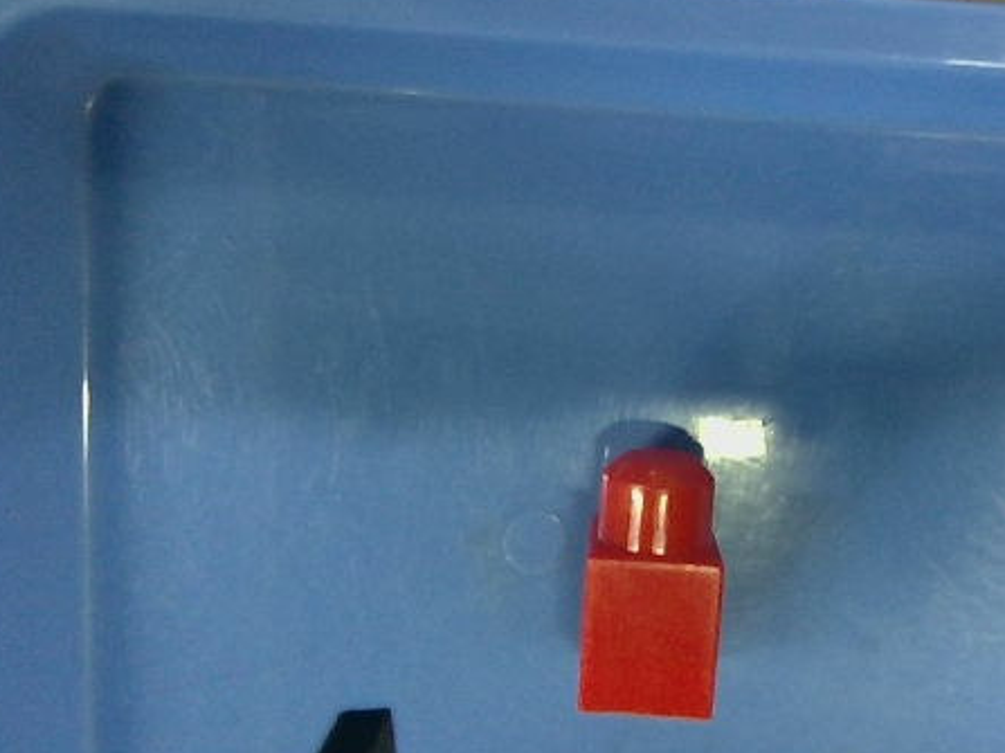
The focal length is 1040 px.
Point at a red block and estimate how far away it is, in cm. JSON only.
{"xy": [655, 563], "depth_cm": 22.9}
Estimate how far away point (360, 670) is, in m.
0.27
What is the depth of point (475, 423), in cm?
25.7
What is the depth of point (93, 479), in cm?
25.6
